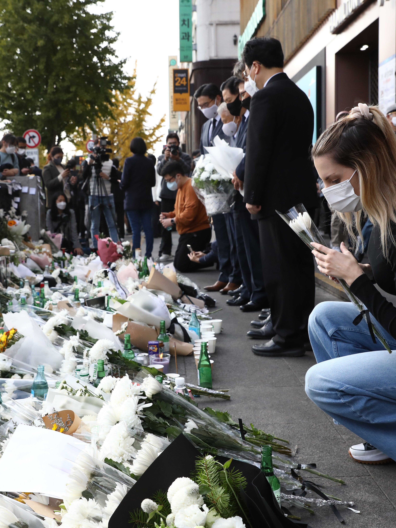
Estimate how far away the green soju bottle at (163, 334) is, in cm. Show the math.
Endpoints: (163, 320), (163, 353)
True span ≈ 25.9 cm
Span in the image = 353 − 320 = 33 px
Focal length ≈ 610 px
Depth = focal length × true span ÷ span in the image = 610 × 25.9 ÷ 33 = 478.8 cm
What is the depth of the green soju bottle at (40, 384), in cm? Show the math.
Endpoints: (44, 365), (37, 398)
True span ≈ 17.5 cm
Span in the image = √((44 − 37)² + (398 − 365)²) = 34 px
Depth = focal length × true span ÷ span in the image = 610 × 17.5 ÷ 34 = 314.0 cm
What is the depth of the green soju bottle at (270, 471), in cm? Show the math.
Endpoints: (266, 444), (280, 505)
True span ≈ 24.1 cm
Span in the image = √((280 − 266)² + (505 − 444)²) = 63 px
Depth = focal length × true span ÷ span in the image = 610 × 24.1 ÷ 63 = 233.3 cm
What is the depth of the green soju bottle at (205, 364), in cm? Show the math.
Endpoints: (203, 340), (205, 387)
True span ≈ 31.4 cm
Span in the image = √((205 − 203)² + (387 − 340)²) = 47 px
Depth = focal length × true span ÷ span in the image = 610 × 31.4 ÷ 47 = 407.5 cm
